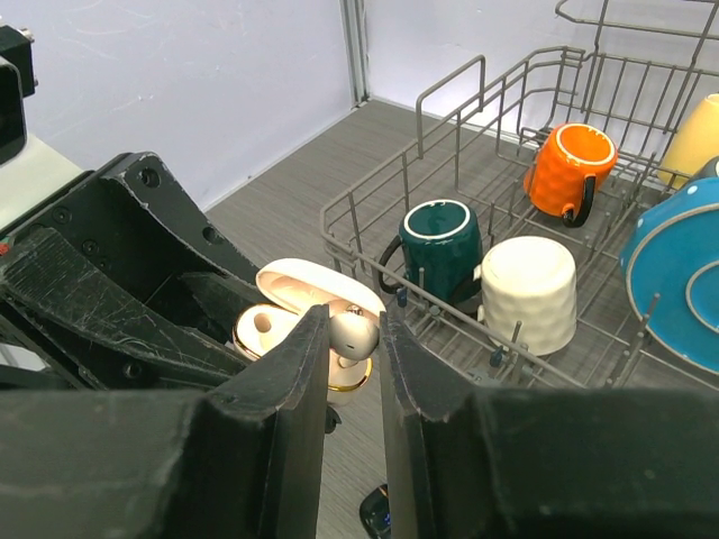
* **true distance the surface at (129,144) to the surface at (531,131):** 62.9 cm
* **true distance the surface at (612,316) to the surface at (290,312):** 44.5 cm
* **true distance the surface at (61,40) to the surface at (502,254):** 56.8 cm
* **the surface at (61,40) z-depth:** 52.2 cm
* **the surface at (502,254) depth estimate:** 41.5 cm
